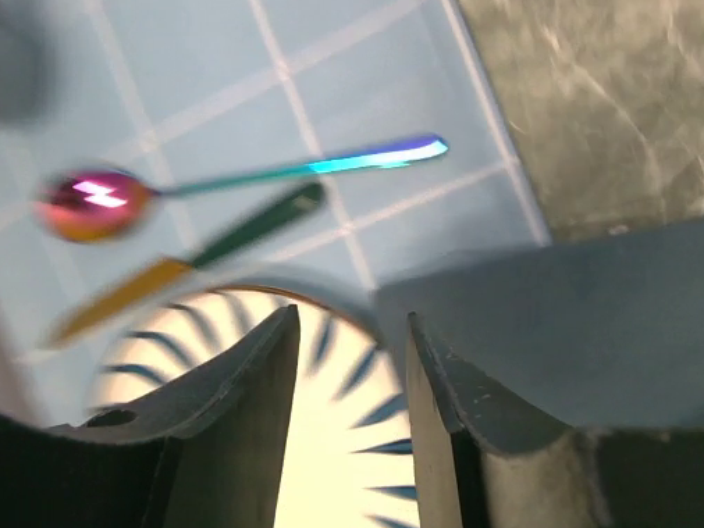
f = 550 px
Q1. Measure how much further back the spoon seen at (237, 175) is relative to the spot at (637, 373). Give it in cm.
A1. About 4.2 centimetres.

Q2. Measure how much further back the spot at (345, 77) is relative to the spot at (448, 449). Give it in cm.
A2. About 18.6 centimetres.

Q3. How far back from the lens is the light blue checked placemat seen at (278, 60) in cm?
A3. About 26.1 centimetres from the camera.

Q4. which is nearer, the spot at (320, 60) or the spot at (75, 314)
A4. Pretty sure it's the spot at (320, 60).

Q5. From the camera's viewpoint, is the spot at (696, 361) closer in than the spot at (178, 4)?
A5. Yes.

